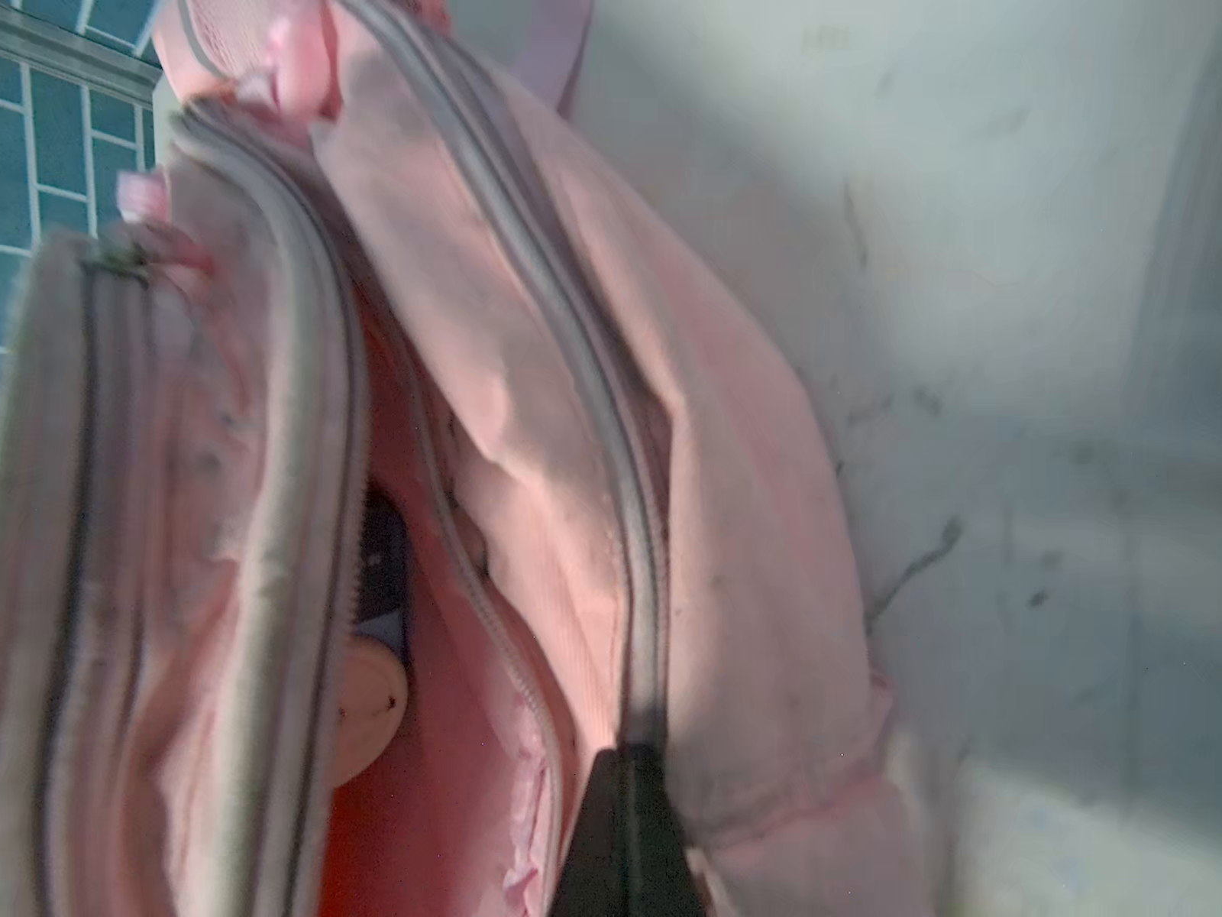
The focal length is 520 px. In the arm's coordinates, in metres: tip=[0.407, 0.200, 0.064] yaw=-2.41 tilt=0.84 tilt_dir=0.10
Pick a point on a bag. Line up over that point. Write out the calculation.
Bag: at (154, 743)
Spot straight below the gripper: (738, 691)
Offset right in the image ≈ -0.052 m
Offset up in the image ≈ 0.010 m (as if seen from straight overhead; perspective puts the point's pixel below the landing spot)
Image right, in the arm's axes = (cos(yaw), sin(yaw)) = (cos(-2.41), sin(-2.41)) = (-0.744, -0.668)
Image up, in the arm's axes = (-sin(yaw), cos(yaw)) = (0.668, -0.744)
Move = offset right * image right + offset up * image up = -0.052 * (-0.744, -0.668) + 0.010 * (0.668, -0.744) = (0.045, 0.027) m
New position = tip + move = (0.407, 0.200) + (0.045, 0.027) = (0.452, 0.227) m
Length of the move = sqrt(0.045^2 + 0.027^2) = 0.052 m
Lined up already (within 0.02 m)? 0.052 >= 0.02, so no
